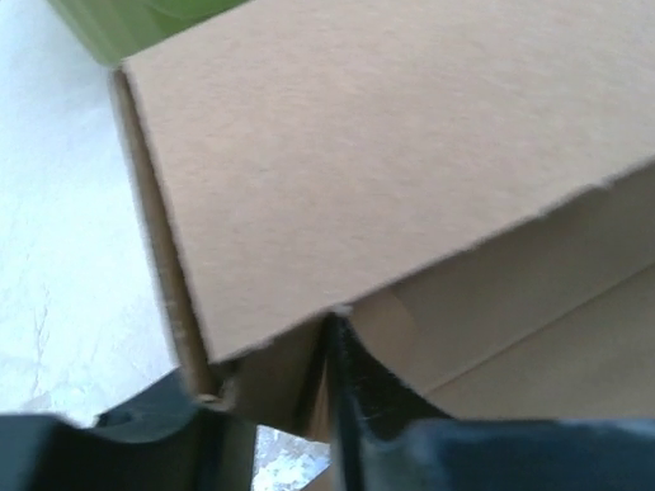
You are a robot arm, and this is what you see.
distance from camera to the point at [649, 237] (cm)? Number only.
23.3

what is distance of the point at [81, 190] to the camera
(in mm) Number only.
303

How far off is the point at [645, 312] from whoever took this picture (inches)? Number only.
9.1

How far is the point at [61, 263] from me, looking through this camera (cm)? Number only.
28.2

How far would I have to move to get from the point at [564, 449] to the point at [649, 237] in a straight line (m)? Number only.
0.243

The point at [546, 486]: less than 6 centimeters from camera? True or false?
true

